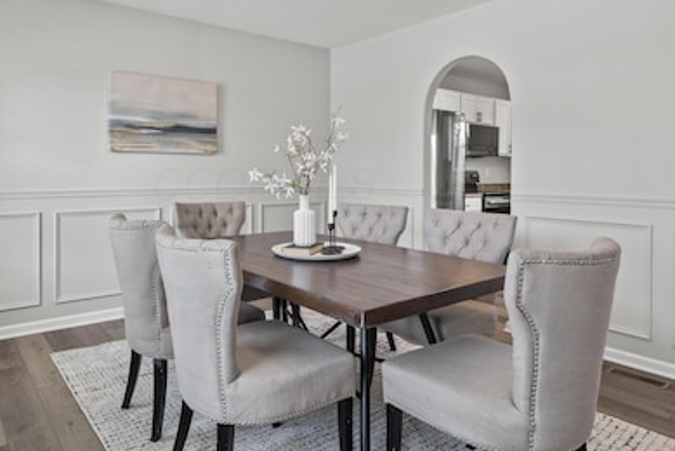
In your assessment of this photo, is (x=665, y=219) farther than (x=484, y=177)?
No

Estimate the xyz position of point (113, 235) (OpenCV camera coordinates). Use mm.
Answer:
(-964, 40, 2008)

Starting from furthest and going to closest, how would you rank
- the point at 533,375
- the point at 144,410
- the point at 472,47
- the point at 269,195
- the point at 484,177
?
the point at 484,177 > the point at 269,195 > the point at 472,47 > the point at 144,410 > the point at 533,375

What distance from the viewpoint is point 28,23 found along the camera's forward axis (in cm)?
311

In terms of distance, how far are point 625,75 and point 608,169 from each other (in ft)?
1.94

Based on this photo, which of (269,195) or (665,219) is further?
(269,195)

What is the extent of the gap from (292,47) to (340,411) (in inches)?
154

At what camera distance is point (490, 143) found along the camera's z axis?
601cm

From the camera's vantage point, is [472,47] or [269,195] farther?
[269,195]

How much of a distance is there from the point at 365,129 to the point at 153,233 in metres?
3.30

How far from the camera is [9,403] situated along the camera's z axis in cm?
237

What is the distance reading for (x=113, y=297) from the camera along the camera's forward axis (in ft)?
12.3

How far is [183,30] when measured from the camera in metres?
3.95

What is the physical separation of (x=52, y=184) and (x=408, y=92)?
3106mm

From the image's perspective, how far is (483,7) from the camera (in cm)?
393

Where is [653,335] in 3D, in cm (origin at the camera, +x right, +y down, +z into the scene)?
(186, 64, 337)

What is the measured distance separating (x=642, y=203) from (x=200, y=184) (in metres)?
3.19

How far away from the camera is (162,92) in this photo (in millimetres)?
3860

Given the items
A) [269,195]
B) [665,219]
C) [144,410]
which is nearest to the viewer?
[144,410]

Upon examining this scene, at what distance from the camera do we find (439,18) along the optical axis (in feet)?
13.8

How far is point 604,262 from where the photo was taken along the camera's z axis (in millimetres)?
1567

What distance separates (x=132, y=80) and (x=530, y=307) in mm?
3349

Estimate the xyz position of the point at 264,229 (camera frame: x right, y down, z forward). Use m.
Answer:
(-0.74, 0.03, 4.81)
